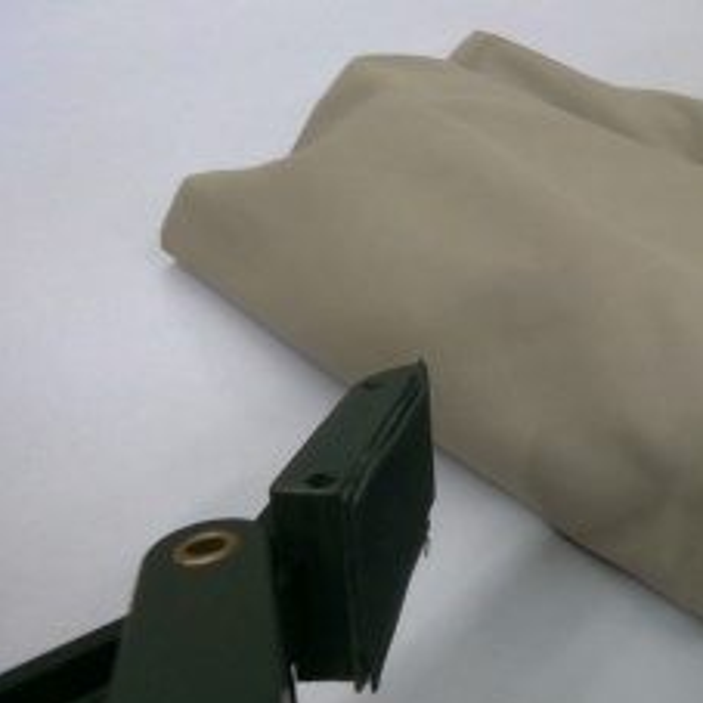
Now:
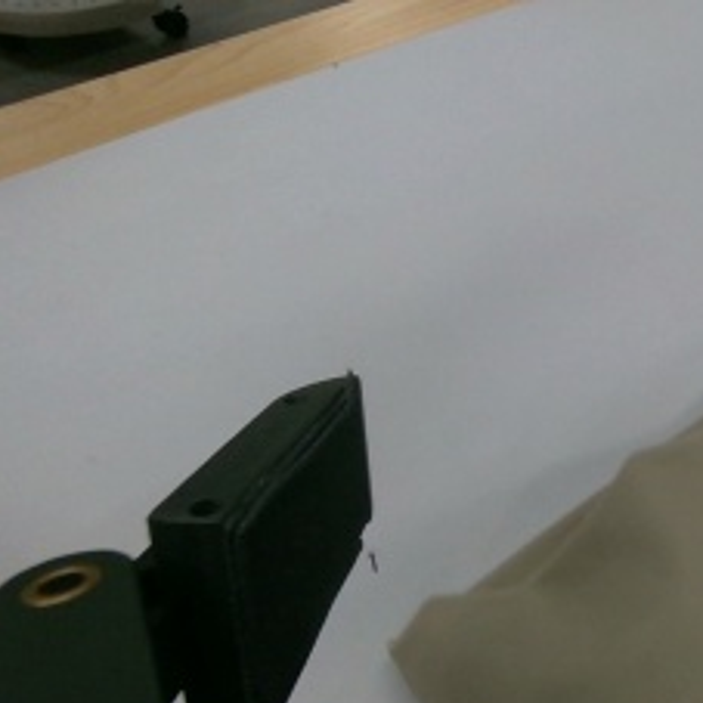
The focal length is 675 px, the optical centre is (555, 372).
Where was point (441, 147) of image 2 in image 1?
out of view
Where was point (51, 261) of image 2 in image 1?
out of view
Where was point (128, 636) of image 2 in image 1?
on the gripper
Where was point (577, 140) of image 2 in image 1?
out of view
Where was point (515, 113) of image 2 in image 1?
out of view
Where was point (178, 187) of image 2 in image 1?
out of view
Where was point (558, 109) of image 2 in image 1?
out of view
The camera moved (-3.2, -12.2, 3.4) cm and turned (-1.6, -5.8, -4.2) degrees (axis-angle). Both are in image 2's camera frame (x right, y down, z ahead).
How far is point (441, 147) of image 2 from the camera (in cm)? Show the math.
Same point in image 1: out of view, so can't triangulate
Estimated depth: about 28.9 cm
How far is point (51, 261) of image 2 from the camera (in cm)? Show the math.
Same point in image 1: out of view, so can't triangulate
Estimated depth: about 24.7 cm
